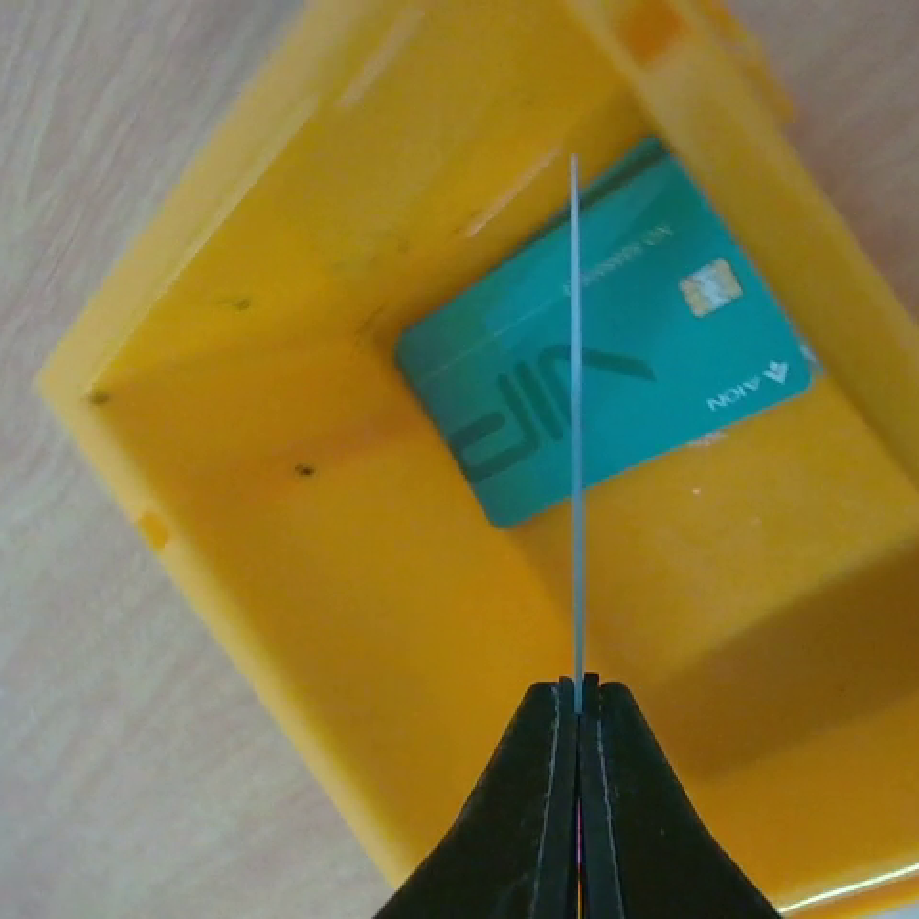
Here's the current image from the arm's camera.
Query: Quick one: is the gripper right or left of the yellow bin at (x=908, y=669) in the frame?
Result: Left.
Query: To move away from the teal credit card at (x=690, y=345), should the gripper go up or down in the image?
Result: Down.
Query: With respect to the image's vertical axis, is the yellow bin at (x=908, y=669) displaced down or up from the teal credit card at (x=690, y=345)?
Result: Down.
